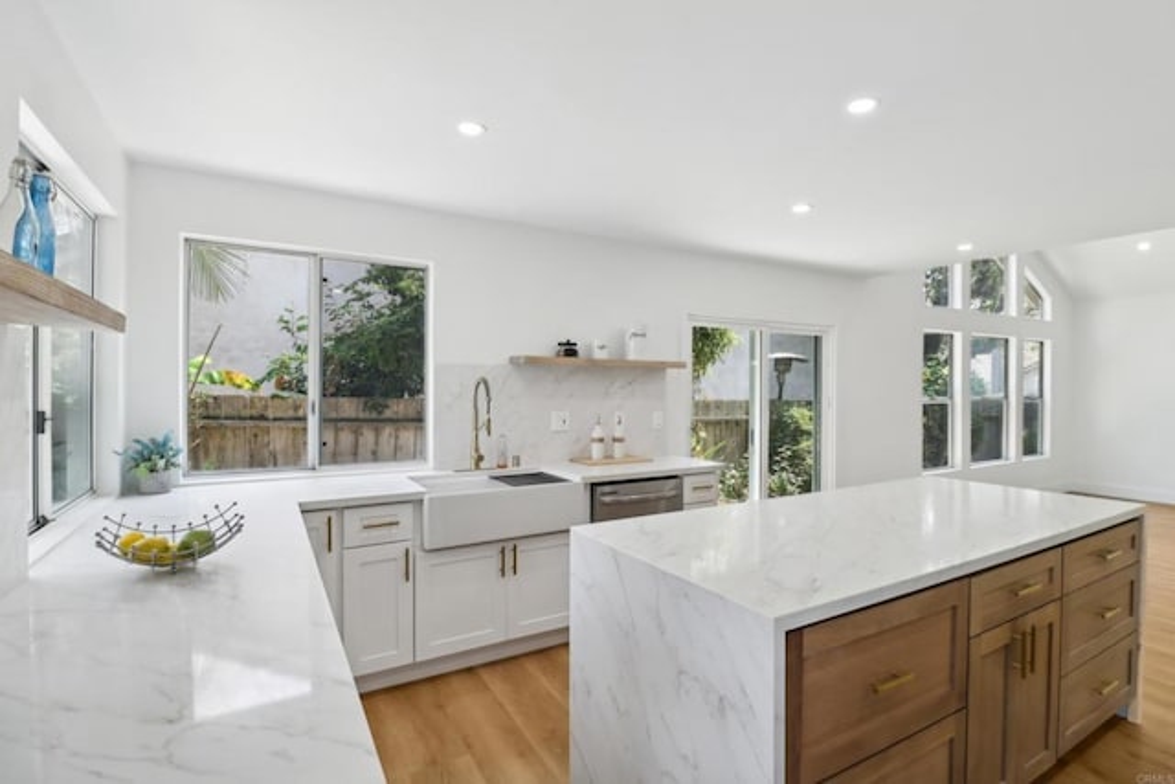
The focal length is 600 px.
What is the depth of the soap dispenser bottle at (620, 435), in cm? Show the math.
Opposite edges: (619, 412), (618, 459)
Actual size ~ 30.6 cm
Size in the image = sqrt((619 - 618)**2 + (459 - 412)**2) = 47 px
Distance from the camera = focal length * actual size / size in the image = 600 * 30.6 / 47 = 390.6 cm
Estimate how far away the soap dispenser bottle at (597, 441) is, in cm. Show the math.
Opposite edges: (598, 416), (598, 461)
Actual size ~ 28.6 cm
Size in the image = 461 - 416 = 45 px
Distance from the camera = focal length * actual size / size in the image = 600 * 28.6 / 45 = 381.3 cm
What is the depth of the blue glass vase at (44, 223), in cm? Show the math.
Opposite edges: (42, 171), (46, 274)
Actual size ~ 21.1 cm
Size in the image = sqrt((46 - 42)**2 + (274 - 171)**2) = 103 px
Distance from the camera = focal length * actual size / size in the image = 600 * 21.1 / 103 = 122.9 cm
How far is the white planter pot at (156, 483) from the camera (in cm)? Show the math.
Opposite edges: (137, 484), (177, 480)
Actual size ~ 17.7 cm
Size in the image = sqrt((177 - 137)**2 + (484 - 480)**2) = 40 px
Distance from the camera = focal length * actual size / size in the image = 600 * 17.7 / 40 = 265.5 cm
